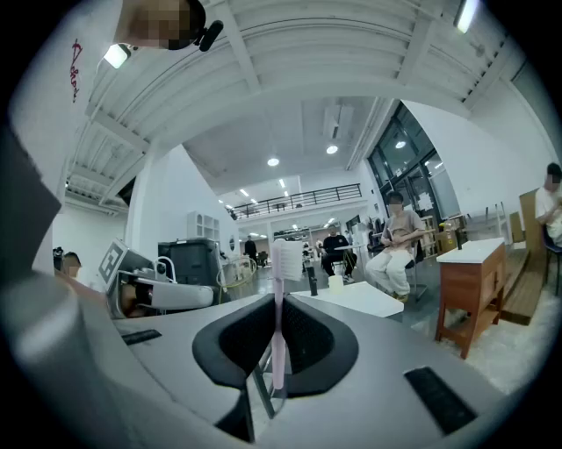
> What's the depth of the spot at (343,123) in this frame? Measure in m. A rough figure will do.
About 4.00 meters
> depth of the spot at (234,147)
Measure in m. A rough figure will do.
About 5.30 meters
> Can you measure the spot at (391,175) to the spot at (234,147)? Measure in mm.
About 6687 millimeters
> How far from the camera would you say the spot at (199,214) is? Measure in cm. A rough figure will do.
About 279 centimeters
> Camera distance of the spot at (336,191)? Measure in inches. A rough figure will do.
About 251 inches
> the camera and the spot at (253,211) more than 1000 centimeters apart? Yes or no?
No
